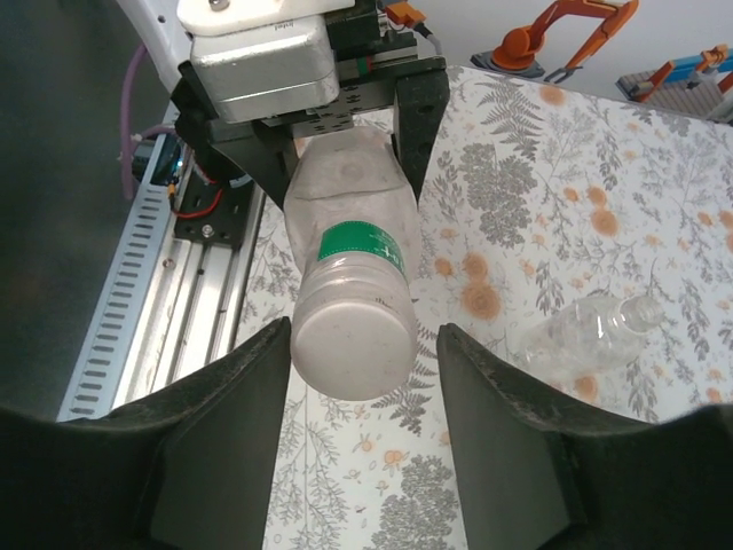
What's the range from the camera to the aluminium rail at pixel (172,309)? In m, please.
Its depth is about 0.440 m.
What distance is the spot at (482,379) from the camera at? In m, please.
Maybe 0.094 m.
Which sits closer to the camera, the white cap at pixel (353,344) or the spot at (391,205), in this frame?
Should be the white cap at pixel (353,344).
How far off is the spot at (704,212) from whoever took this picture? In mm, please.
Somewhere near 627 mm.
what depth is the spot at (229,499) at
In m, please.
Around 0.086 m.
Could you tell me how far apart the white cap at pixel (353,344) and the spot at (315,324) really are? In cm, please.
Roughly 1.3 cm in a straight line.
